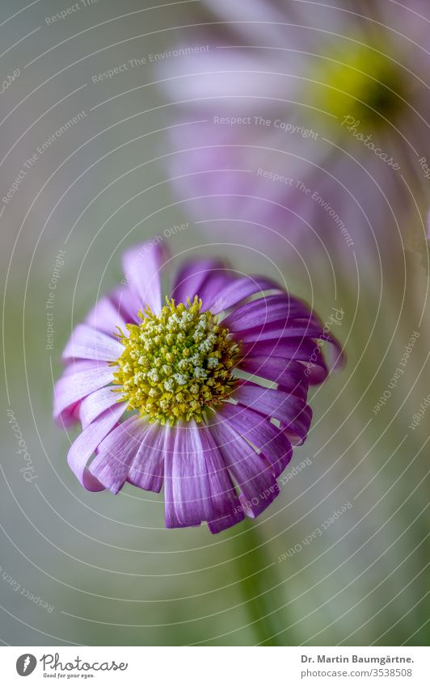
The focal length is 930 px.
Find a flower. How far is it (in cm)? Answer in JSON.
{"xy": [190, 388], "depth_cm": 6.3}
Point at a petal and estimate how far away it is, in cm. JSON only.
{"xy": [196, 479], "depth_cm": 6.2}
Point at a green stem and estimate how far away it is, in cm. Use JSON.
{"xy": [258, 584], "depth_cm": 7.3}
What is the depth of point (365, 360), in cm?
7.3
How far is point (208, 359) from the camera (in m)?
0.064
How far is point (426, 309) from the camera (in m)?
0.073
